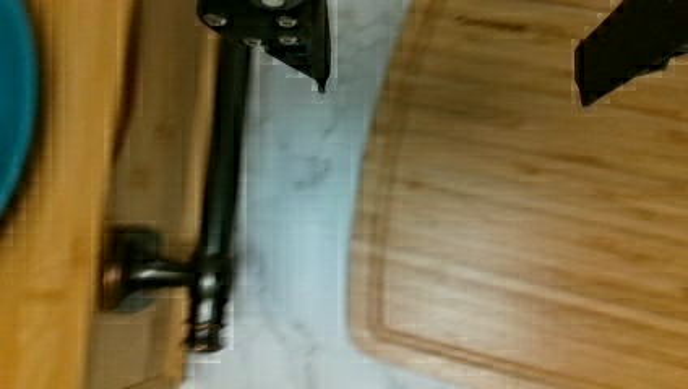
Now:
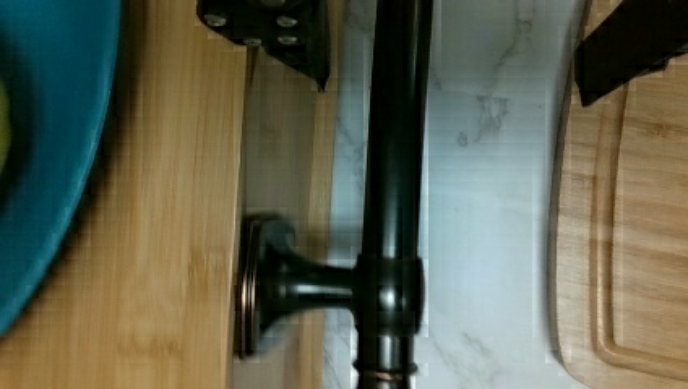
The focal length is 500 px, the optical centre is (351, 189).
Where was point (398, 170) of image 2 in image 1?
[221, 200]
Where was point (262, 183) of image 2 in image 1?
[134, 204]
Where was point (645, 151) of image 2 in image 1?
[407, 198]
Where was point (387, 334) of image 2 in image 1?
[207, 302]
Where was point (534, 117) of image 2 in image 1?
[347, 172]
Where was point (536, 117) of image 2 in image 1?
[348, 172]
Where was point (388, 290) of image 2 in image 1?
[209, 275]
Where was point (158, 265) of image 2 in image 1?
[54, 247]
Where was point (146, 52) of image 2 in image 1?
[60, 121]
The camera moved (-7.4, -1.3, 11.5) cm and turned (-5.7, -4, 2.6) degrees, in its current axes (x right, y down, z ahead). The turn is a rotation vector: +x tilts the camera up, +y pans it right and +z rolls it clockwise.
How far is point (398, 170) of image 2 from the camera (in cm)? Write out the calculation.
Same point in image 1: (221, 200)
Lens distortion: small
Corrected for the turn = (221, 200) rotated by (5.7, 4, -2.6) degrees = (257, 155)
Parallax in x = 257 - 398 = -141 px
Pixels from centre = 257 - 351 = -94 px
Depth = (focal length * move right - pixels from centre * move ahead) / parallax = (500 * (-7.4) - (-94) * 11.5) / (-141) = (-3700 - (-1081)) / (-141) = -2619 / (-141) = 18.6 cm
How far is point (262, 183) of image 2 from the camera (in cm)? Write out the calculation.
Same point in image 1: (134, 204)
Lens distortion: small
Corrected for the turn = (134, 204) rotated by (5.7, 4, -2.6) degrees = (174, 163)
Parallax in x = 174 - 262 = -88 px
Pixels from centre = 174 - 351 = -177 px
Depth = (focal length * move right - pixels from centre * move ahead) / parallax = (500 * (-7.4) - (-177) * 11.5) / (-88) = (-3700 - (-2035.5)) / (-88) = -1664.5 / (-88) = 18.9 cm
